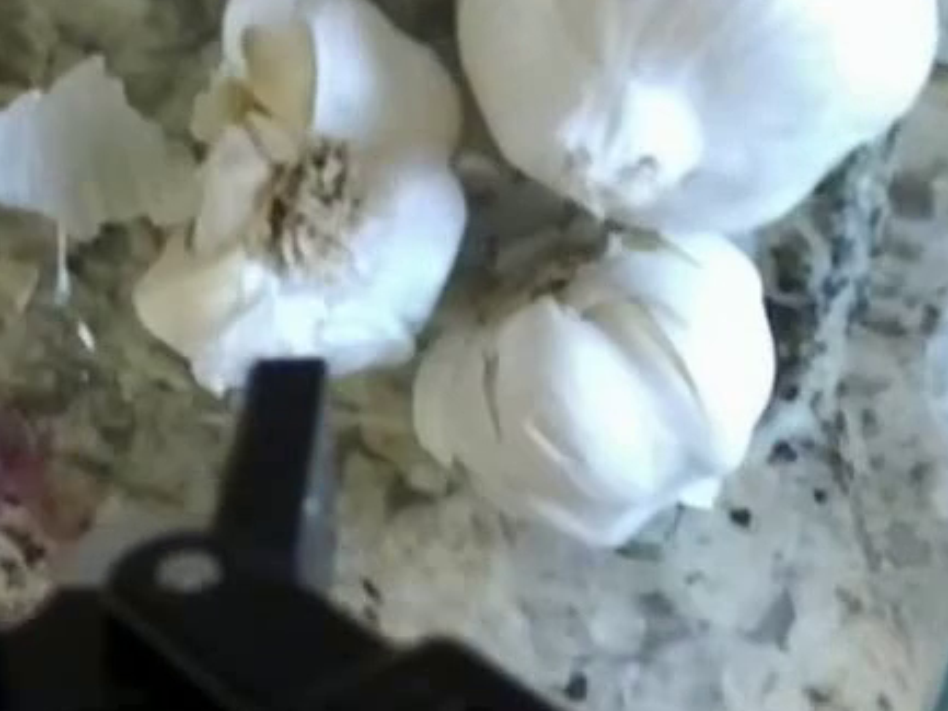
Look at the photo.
**Question:** If you rotated this photo by 180 degrees, would the smaller garlic at (607,386) be the higher of the two, compared with the loose papery garlic flake?
**Answer:** yes

**Question:** Suppose a pointer is wrongly resting on the loose papery garlic flake instead of the smaller garlic at (607,386). To fix it, should it slide left or right in the picture?
**Answer:** right

**Question:** To close the gap between the loose papery garlic flake and the large smooth garlic at (697,16) by moving only the large smooth garlic at (697,16), which way should the arm slide it in the image, left or right?
**Answer:** left

**Question:** Trimming the image upward from its lower edge, which of the large smooth garlic at (697,16) or the smaller garlic at (607,386) is the first to be trimmed off?
**Answer:** the smaller garlic

